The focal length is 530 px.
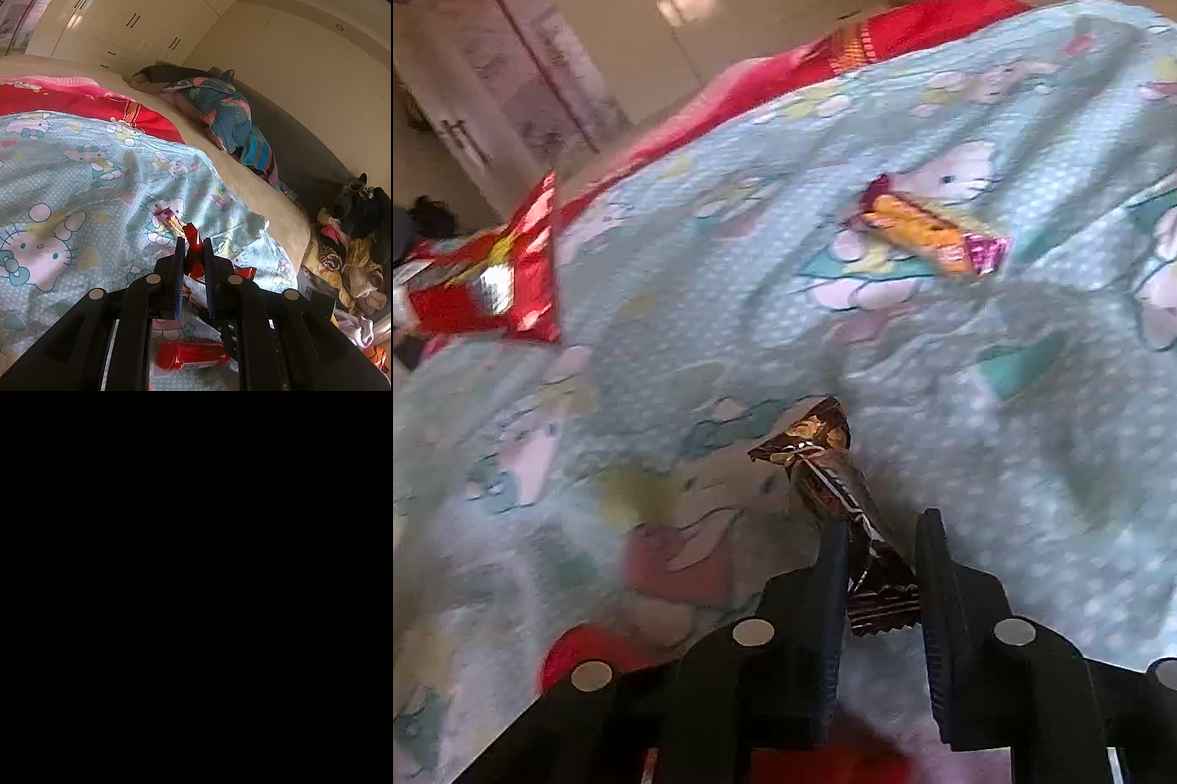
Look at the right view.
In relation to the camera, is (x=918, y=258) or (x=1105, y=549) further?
(x=918, y=258)

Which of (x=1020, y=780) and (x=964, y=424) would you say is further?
(x=964, y=424)

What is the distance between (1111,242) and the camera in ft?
0.56

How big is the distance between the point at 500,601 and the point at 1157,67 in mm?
485

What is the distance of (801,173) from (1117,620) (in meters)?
0.27

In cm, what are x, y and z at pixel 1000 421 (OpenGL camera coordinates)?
(5.9, -0.8, -13.5)

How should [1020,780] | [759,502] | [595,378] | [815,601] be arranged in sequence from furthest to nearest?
[595,378]
[759,502]
[815,601]
[1020,780]

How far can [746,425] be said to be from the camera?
20.1 centimetres

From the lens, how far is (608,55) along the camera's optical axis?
6.698ft

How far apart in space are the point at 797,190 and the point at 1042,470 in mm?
213

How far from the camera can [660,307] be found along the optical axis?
0.899 feet

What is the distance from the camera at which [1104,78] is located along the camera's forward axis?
249 mm

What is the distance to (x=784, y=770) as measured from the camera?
82 millimetres

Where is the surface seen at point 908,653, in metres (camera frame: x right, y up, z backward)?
(0.025, -0.057, -0.102)

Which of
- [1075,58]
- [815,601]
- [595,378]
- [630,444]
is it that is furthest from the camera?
[1075,58]

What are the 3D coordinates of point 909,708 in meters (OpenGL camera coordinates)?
(0.024, -0.066, -0.093)

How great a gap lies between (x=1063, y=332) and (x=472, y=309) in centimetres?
15.0

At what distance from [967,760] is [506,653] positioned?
0.18 metres

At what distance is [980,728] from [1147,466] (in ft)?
0.25

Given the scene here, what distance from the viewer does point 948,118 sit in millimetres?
307

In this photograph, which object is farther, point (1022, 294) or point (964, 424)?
point (1022, 294)

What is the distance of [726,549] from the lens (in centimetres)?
14.5

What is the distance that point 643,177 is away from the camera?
0.45 metres
